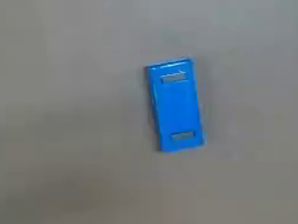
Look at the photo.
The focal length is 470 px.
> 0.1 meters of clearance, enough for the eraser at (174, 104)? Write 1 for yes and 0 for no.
1
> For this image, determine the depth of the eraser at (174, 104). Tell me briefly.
0.564 meters or so.
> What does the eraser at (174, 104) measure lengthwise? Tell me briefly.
Looks like 0.110 meters.
